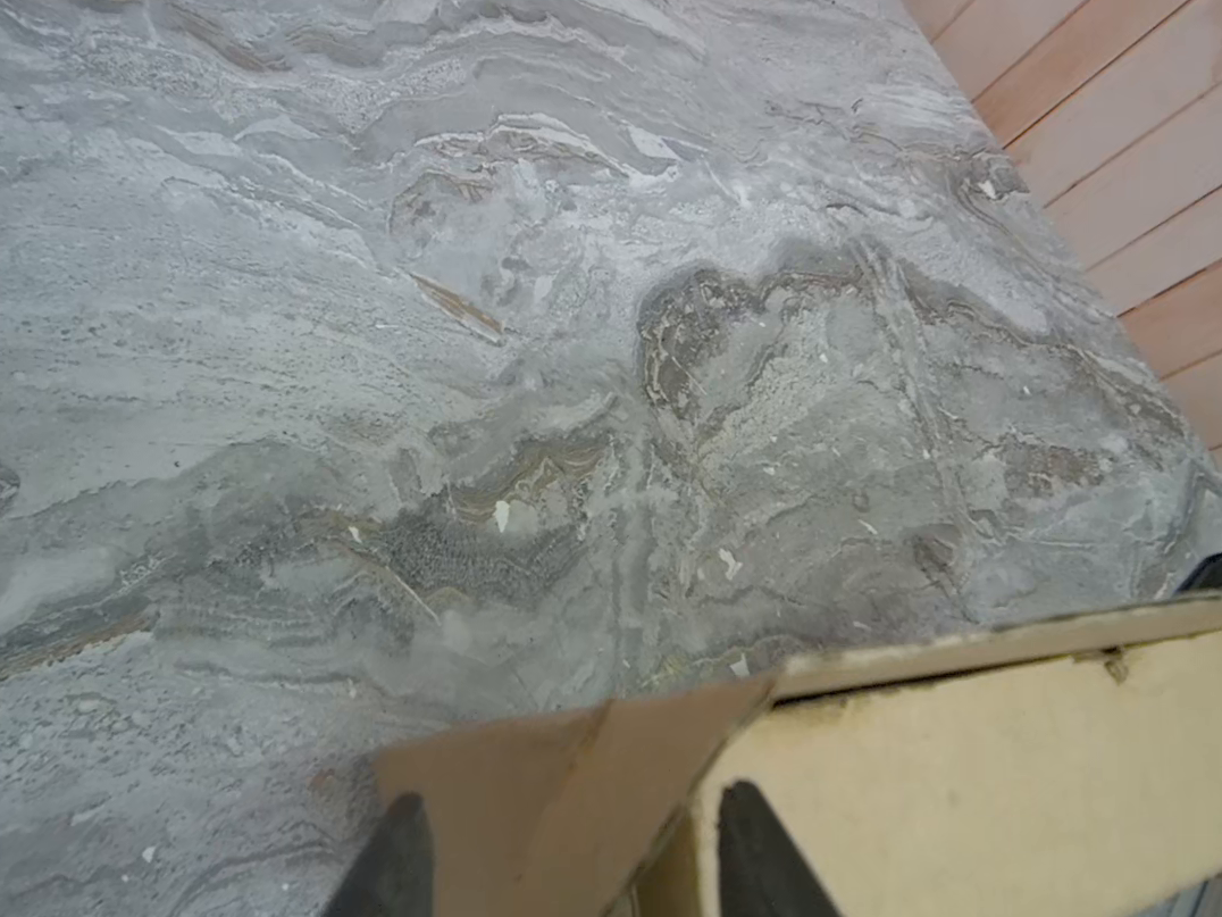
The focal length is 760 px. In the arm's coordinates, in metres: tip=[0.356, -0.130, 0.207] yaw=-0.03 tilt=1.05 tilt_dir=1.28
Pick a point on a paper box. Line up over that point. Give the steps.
Paper box: at (1037, 751)
Going straight down, the gripper lands at: (318, 863)
Error right in the picture ≈ 0.109 m
Error up in the picture ≈ 0.015 m
Picture right, in the arm's axes = (cos(yaw), sin(yaw)) = (cos(-0.03), sin(-0.03)) = (1.000, -0.030)
Picture up, in the arm's axes = (-sin(yaw), cos(yaw)) = (0.030, 1.000)
Move = error right * picture right + error up * picture up = 0.109 * (1.000, -0.030) + 0.015 * (0.030, 1.000) = (0.109, 0.012) m
Goal = tip + move = (0.356, -0.130) + (0.109, 0.012) = (0.465, -0.118) m
Distance to move = sqrt(0.109^2 + 0.012^2) = 0.110 m
Lined up before the move (within 0.02 m)? 0.110 >= 0.02, so no
